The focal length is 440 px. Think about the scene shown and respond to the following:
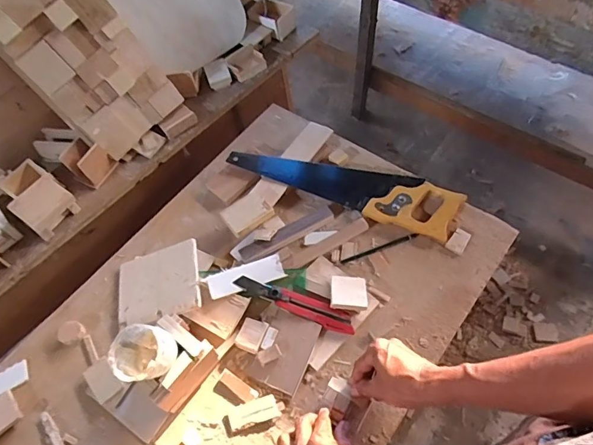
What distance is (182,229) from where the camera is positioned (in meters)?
0.779

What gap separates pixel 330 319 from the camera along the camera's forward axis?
64.7 centimetres

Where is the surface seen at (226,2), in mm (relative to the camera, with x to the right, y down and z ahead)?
(-141, -445, 895)

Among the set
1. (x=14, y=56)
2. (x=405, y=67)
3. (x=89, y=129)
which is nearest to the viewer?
(x=14, y=56)

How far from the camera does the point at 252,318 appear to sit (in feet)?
2.198

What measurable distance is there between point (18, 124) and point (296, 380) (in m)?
0.667

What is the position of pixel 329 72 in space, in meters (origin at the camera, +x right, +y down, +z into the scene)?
(0.147, -0.671, 1.978)

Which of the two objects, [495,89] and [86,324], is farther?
[495,89]

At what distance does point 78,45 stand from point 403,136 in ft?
4.405

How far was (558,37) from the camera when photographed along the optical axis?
1.133 m

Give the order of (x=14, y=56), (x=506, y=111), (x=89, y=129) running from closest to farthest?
1. (x=14, y=56)
2. (x=89, y=129)
3. (x=506, y=111)

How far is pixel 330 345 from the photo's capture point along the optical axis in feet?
2.100

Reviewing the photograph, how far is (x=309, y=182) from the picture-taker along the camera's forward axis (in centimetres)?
77.1

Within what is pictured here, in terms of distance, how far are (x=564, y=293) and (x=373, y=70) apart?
100.9 cm

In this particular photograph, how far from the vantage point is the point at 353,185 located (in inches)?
30.22

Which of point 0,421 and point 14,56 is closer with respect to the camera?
point 0,421

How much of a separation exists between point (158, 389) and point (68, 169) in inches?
17.71

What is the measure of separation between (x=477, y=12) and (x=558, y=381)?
1136mm

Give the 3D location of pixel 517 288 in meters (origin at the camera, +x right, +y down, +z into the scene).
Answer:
(0.713, 0.212, 1.426)

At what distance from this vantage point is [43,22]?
0.708 meters

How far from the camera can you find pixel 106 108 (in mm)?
797

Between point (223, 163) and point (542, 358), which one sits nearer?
point (542, 358)

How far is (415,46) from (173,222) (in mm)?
1703
